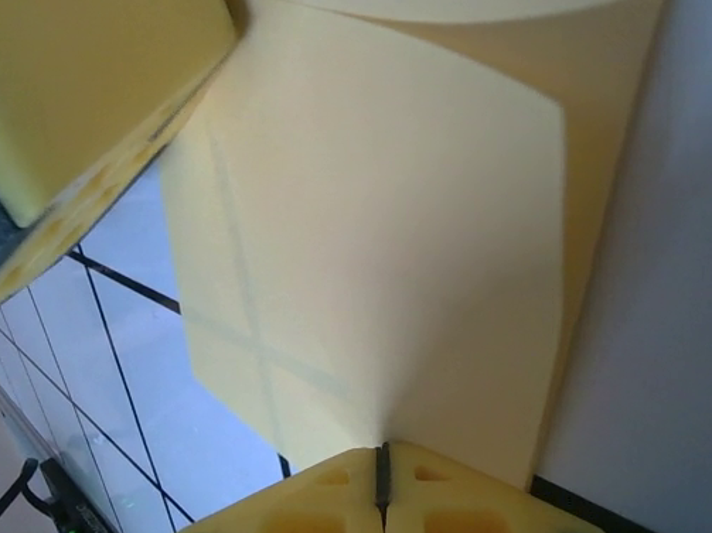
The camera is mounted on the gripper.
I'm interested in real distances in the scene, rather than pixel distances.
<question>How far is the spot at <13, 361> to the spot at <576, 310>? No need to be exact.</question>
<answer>17 inches</answer>
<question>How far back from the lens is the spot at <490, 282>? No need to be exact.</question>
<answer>3 inches</answer>
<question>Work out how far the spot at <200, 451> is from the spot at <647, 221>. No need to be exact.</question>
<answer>6 inches</answer>
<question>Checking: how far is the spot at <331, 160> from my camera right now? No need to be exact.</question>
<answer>3 inches</answer>
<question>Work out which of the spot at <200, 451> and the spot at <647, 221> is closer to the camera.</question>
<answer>the spot at <647, 221></answer>
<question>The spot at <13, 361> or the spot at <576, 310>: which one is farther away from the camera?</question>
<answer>the spot at <13, 361></answer>
